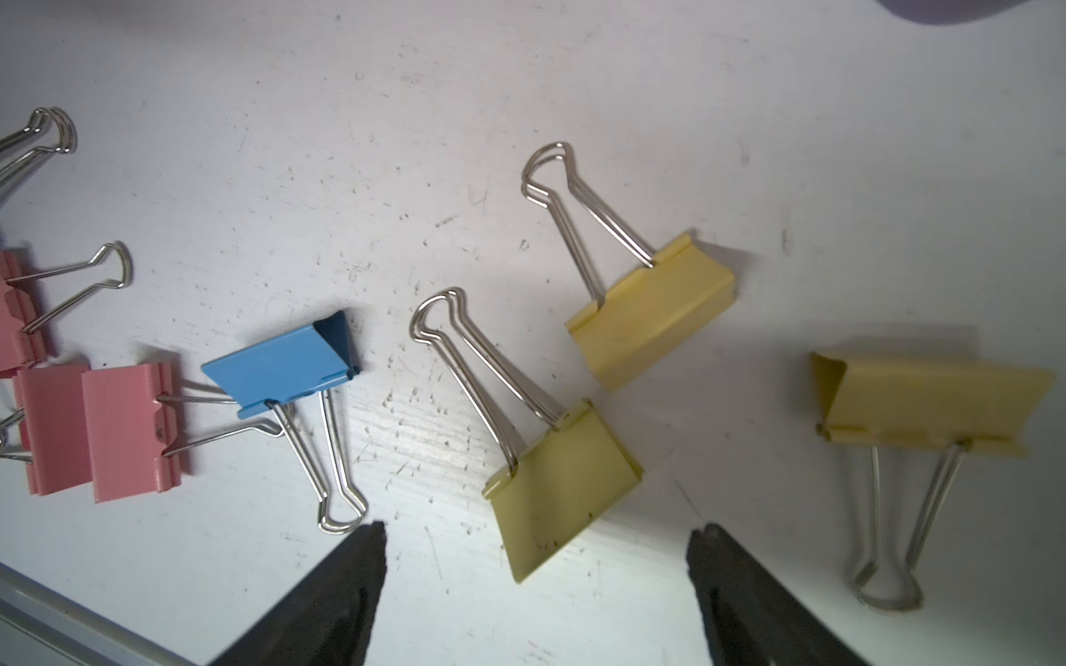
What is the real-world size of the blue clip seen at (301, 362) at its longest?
0.05 meters

